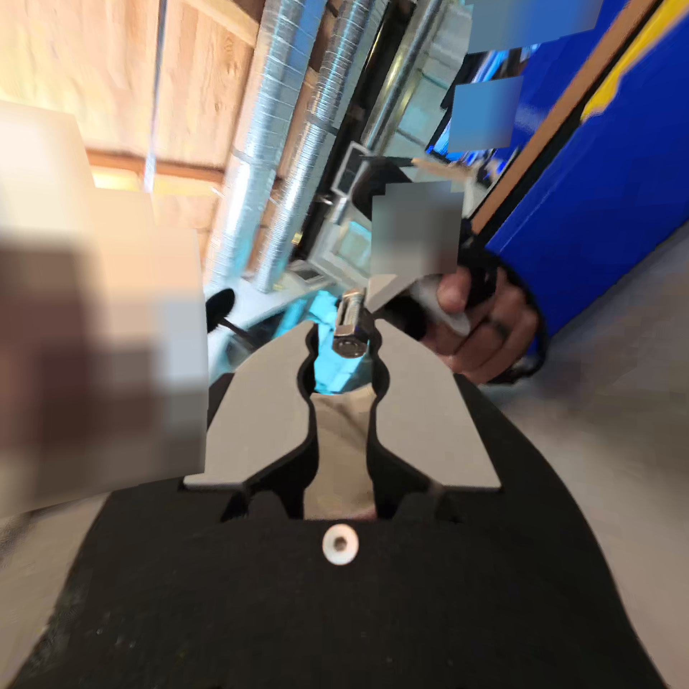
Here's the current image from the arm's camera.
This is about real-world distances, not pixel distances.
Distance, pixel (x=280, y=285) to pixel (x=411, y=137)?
3061 millimeters

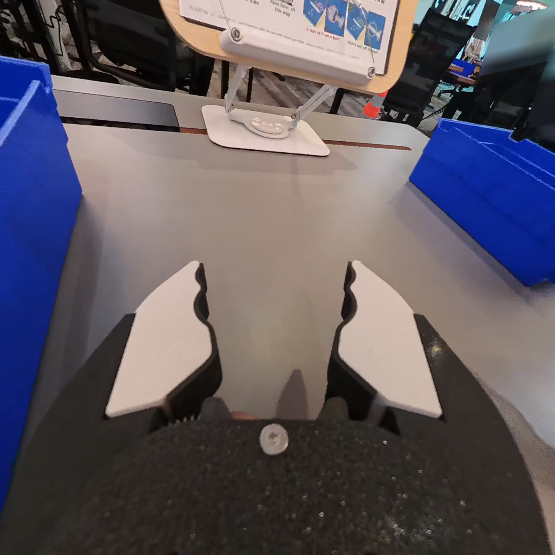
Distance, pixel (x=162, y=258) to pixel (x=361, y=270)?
183 millimeters

